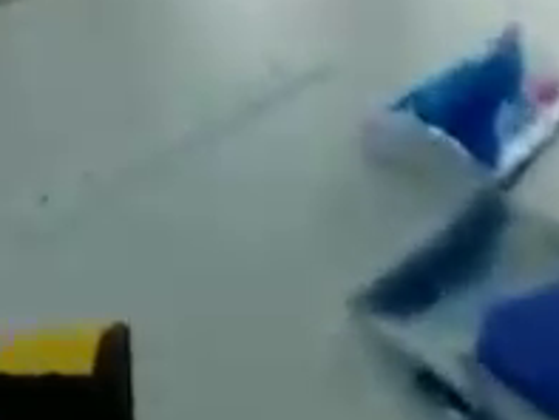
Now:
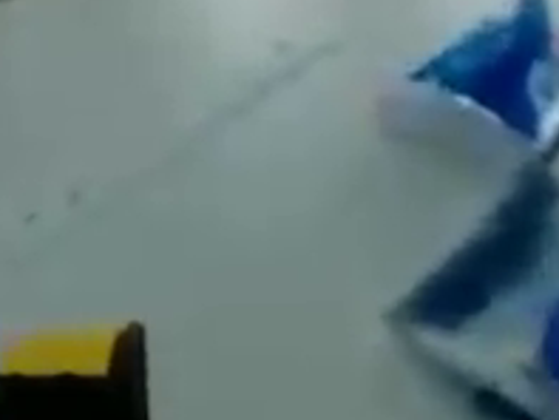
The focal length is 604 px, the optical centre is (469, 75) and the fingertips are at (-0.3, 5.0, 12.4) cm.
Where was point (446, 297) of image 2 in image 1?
[401, 292]
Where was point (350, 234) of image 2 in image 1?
[324, 237]
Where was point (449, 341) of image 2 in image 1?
[400, 328]
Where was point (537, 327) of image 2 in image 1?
[477, 323]
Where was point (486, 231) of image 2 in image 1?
[439, 242]
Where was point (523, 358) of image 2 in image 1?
[461, 348]
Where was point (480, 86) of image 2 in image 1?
[452, 119]
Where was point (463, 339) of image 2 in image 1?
[413, 327]
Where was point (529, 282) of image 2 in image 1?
[478, 285]
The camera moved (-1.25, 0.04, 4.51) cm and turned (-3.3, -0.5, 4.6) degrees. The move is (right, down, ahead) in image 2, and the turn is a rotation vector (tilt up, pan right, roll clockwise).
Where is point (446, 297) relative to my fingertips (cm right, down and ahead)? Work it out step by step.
In image 1: (401, 292)
Lens distortion: large, but it has little effect on this depth
With the camera's turn undone = (401, 292) rotated by (3.3, 0.5, -4.6) degrees = (423, 258)
Shift in y = 258 - 297 = -39 px
Pixels from centre = 258 - 75 = 183 px
Depth = (focal length * move down - pixels from centre * move ahead) / shift = (604 * 0.04 - 183 * 4.51) / (-39) = (24.16 - 825.33) / (-39) = -801.17 / (-39) = 20.5 cm
Right of the camera ≈ -0.8 cm
Down from the camera ≈ 7.9 cm
Offset = (right, down, depth) - fingertips = (-0.8, 7.9, 20.5) - (-0.3, 5.0, 12.4) = (-0.5, 2.9, 8.1) cm
If I closed now, would that point be between the fingertips? no
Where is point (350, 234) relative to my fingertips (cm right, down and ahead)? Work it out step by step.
In image 1: (324, 237)
Lens distortion: too large to triangulate
Depth ≈ 27.1 cm
Right of the camera ≈ -5.6 cm
Down from the camera ≈ 7.4 cm
Offset = (right, down, depth) - fingertips = (-5.6, 7.4, 27.1) - (-0.3, 5.0, 12.4) = (-5.3, 2.4, 14.7) cm
If I closed now, would that point be between the fingertips? no
